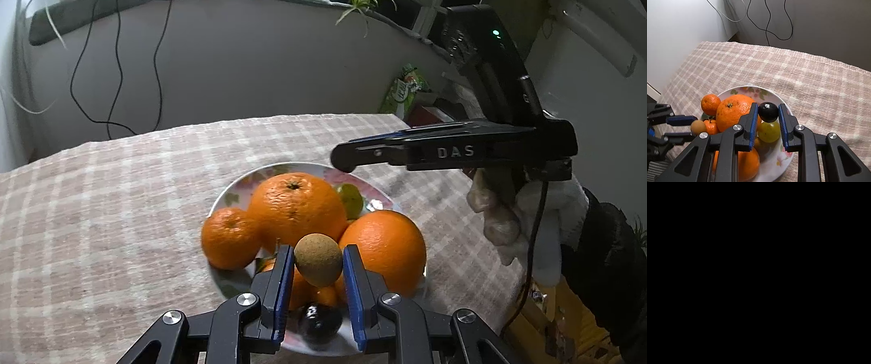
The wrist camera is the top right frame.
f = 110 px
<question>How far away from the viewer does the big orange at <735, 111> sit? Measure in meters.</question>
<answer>around 0.147m</answer>
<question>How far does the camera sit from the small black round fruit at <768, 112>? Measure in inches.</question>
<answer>around 4.6in</answer>
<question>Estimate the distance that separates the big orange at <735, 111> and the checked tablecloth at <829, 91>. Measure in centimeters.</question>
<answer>around 17.4cm</answer>
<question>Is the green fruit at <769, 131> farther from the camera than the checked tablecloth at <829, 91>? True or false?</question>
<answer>false</answer>
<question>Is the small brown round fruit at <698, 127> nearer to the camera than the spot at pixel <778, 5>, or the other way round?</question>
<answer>the small brown round fruit at <698, 127></answer>
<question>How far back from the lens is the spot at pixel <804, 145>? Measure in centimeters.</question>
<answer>around 6.3cm</answer>
